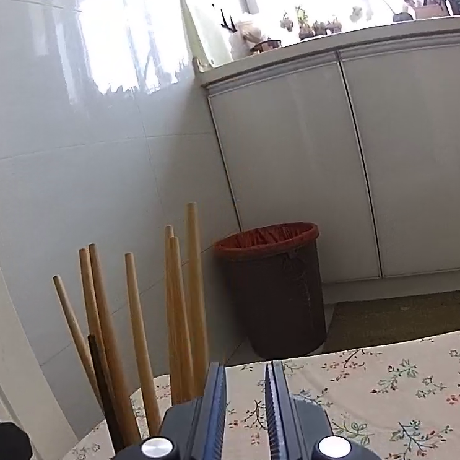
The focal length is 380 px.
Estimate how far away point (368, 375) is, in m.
0.35
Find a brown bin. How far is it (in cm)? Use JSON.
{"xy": [269, 264], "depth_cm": 84.7}
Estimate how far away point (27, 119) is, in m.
0.48
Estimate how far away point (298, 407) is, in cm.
9.4
